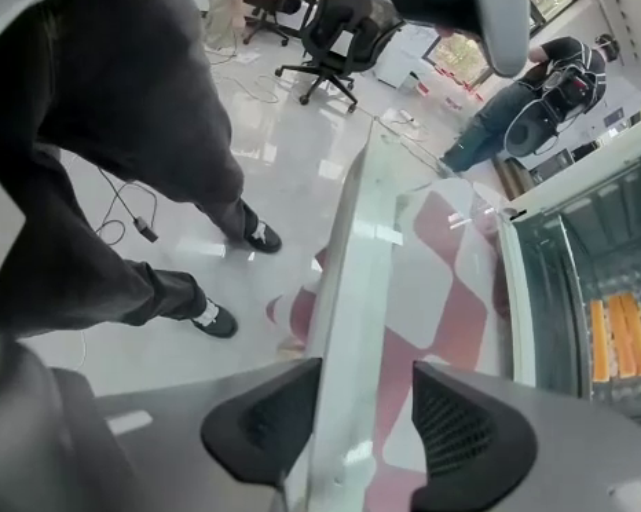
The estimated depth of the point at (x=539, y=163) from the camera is 73 in.
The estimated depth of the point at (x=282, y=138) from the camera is 45 in.
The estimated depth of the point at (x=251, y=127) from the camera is 44 in.
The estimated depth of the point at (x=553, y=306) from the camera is 6 in.
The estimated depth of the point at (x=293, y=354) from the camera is 30 in.
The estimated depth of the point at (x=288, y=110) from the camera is 49 in.
